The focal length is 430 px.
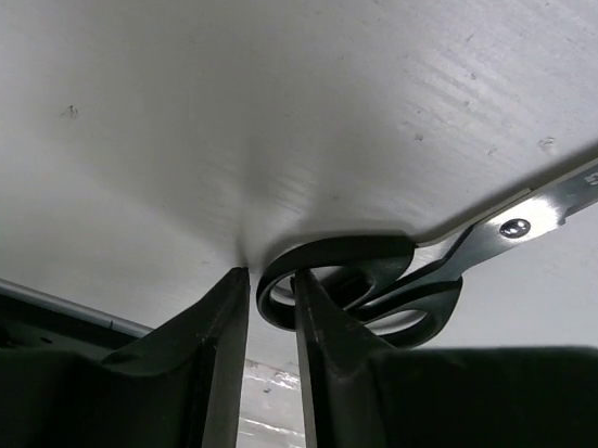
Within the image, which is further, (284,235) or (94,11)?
(284,235)

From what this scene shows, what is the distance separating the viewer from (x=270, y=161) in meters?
0.11

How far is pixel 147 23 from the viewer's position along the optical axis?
0.279ft

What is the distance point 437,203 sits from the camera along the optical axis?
11.2 centimetres

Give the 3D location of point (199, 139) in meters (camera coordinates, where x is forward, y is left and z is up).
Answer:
(0.106, 0.025, 0.021)

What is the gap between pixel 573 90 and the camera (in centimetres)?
8.4

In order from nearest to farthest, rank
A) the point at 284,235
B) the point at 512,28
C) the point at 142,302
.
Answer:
the point at 512,28
the point at 284,235
the point at 142,302

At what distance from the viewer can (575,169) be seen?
9.7cm

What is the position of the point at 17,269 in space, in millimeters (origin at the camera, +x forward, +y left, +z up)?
(171, 117, -19)

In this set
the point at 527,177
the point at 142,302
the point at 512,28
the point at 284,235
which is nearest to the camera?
the point at 512,28

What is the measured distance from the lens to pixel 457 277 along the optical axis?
0.13 m

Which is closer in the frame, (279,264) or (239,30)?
(239,30)

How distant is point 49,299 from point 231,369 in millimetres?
136

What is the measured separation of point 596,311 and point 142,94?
0.15 meters

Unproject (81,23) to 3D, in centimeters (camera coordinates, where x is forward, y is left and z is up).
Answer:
(8.7, 4.5, 4.2)

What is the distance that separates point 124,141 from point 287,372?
150 millimetres

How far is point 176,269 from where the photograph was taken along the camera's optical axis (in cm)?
15.4

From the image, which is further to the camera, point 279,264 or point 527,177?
point 279,264

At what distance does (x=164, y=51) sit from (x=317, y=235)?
0.07 metres

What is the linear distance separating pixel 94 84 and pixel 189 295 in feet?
0.31

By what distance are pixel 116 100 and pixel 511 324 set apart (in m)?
0.15

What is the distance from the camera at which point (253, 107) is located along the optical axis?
0.10m

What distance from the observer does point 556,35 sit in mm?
77
